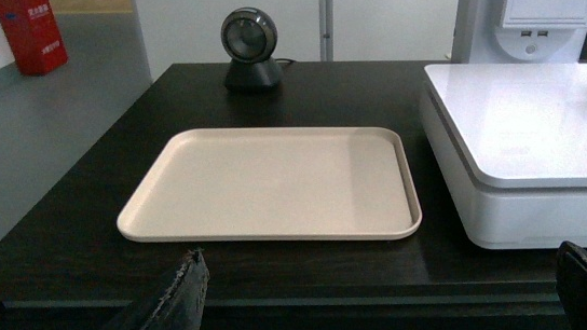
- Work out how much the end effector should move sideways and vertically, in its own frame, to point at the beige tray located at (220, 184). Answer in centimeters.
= left by 14.2; down by 20.8
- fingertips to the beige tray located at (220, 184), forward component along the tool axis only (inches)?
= 13.2
